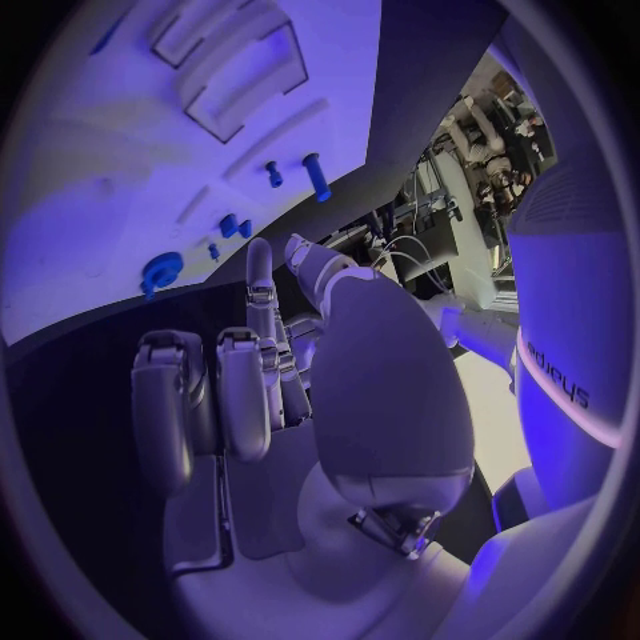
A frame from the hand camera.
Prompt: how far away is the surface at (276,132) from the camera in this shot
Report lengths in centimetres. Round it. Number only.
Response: 12

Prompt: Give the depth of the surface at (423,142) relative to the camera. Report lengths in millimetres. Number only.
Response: 238

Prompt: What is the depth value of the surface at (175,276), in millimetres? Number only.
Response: 210

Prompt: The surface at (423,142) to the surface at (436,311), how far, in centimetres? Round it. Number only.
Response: 36

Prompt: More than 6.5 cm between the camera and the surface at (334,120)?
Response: yes

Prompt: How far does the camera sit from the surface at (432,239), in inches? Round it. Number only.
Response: 47

